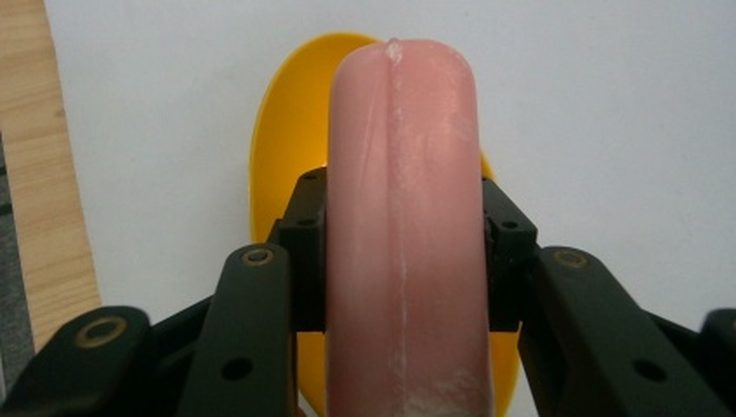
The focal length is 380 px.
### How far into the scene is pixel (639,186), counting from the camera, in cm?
17.1 centimetres

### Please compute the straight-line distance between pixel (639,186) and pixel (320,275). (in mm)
168 millimetres

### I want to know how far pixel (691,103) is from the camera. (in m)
0.181 metres

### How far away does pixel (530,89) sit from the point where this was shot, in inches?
7.0 inches

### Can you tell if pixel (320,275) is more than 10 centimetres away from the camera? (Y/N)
N

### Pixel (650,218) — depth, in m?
0.168 metres

